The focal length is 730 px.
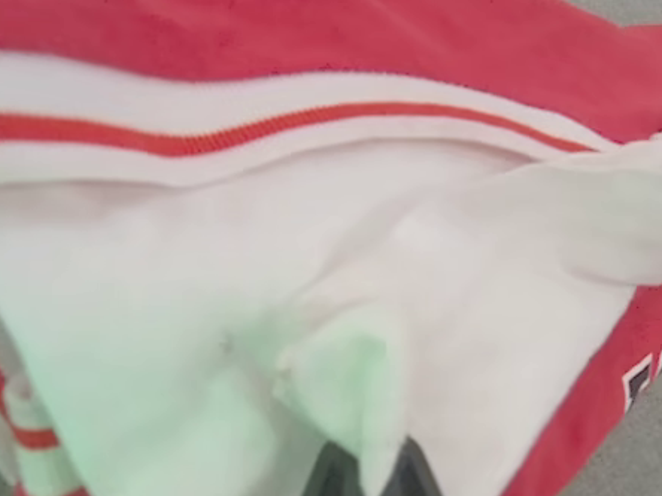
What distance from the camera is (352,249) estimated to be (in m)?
0.150

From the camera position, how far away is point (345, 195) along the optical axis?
15.8 centimetres

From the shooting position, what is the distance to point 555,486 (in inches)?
6.88

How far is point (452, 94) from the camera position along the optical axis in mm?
190

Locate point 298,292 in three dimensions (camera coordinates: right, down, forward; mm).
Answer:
(-6, 8, 137)

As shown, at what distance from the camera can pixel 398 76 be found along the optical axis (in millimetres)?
181

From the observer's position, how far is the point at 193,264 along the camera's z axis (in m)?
0.128

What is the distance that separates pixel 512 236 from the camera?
17.4 cm

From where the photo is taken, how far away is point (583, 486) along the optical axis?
183 mm

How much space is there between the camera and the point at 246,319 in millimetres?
129
